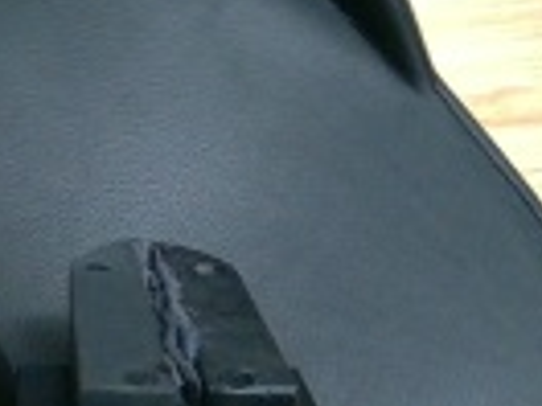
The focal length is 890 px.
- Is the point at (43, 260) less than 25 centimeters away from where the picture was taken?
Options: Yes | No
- Yes
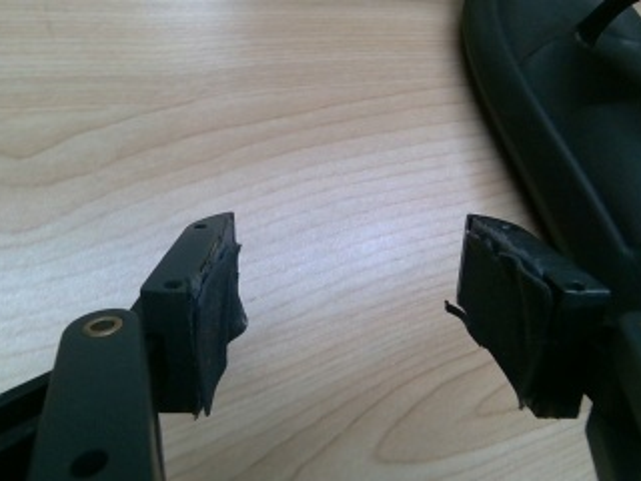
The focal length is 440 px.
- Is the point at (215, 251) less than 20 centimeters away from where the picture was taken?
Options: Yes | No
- Yes
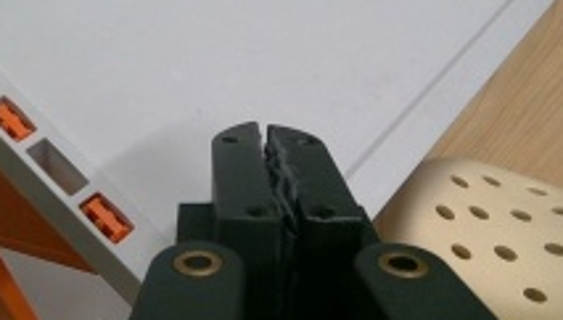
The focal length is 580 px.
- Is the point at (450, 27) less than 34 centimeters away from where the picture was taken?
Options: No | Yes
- Yes
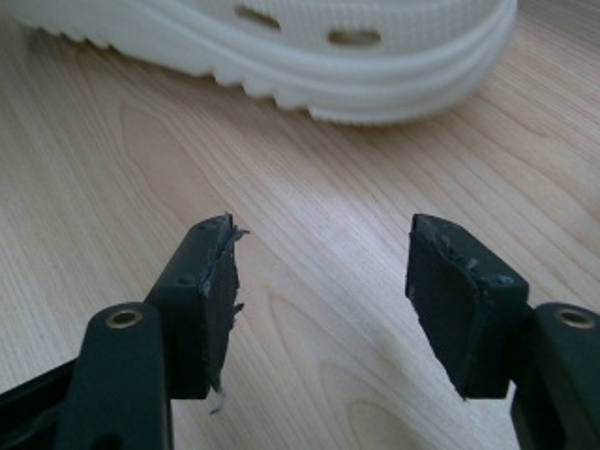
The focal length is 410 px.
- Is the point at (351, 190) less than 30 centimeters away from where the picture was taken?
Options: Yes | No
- Yes
